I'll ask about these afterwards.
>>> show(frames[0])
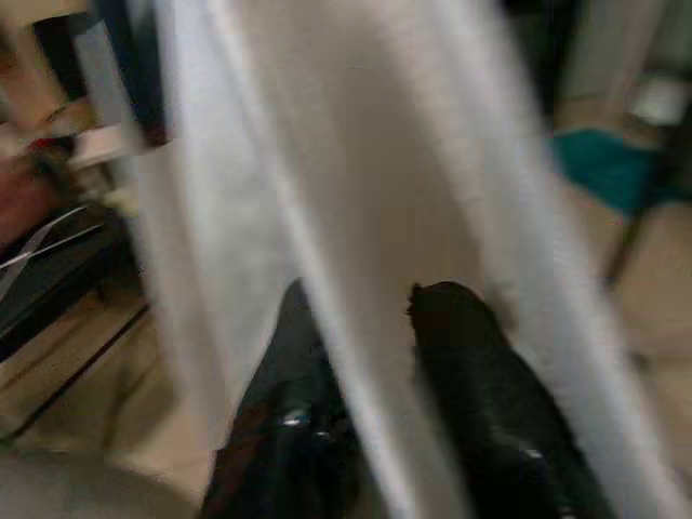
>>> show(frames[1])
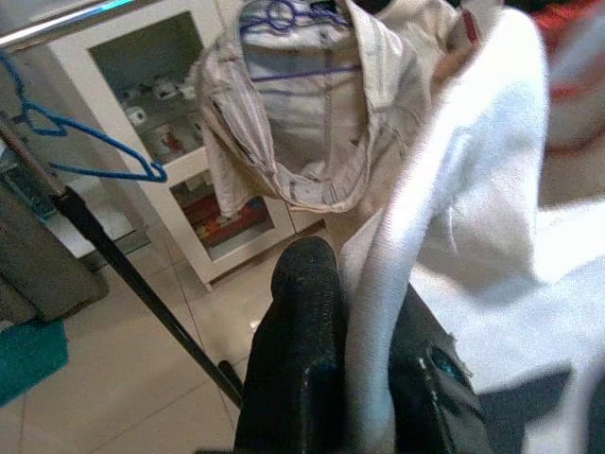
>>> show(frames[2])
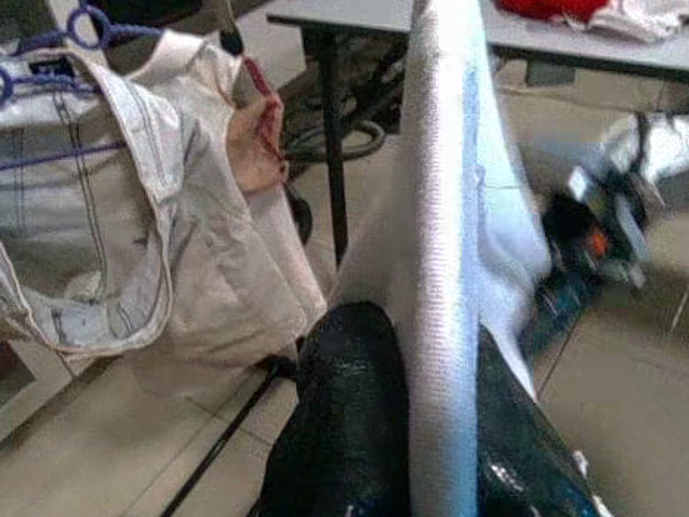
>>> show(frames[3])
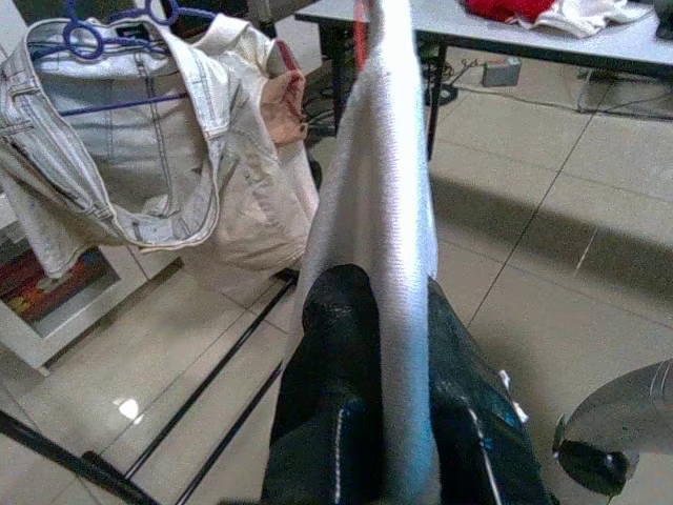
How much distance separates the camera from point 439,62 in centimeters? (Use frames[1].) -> 58.4 cm.
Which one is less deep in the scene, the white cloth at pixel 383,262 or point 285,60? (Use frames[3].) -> The white cloth at pixel 383,262, by the look of it.
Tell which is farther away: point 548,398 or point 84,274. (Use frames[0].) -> That would be point 84,274.
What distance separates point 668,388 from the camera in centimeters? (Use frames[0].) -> I'd say 83.5 cm.
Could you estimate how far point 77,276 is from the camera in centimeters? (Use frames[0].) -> Around 84.9 cm.
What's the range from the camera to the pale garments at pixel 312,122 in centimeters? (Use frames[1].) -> Around 64.7 cm.
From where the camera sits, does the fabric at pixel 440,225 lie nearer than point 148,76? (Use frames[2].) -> yep
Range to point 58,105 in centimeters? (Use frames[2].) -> It's roughly 58.2 cm from the lens.
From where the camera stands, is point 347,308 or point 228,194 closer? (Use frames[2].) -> I'd say point 347,308.
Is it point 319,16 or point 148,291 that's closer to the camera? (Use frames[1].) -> Point 319,16 is closer.
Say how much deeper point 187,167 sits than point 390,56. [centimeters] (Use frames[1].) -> Something like 50.9 cm.
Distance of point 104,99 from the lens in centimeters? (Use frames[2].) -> 58.4 cm from the camera.
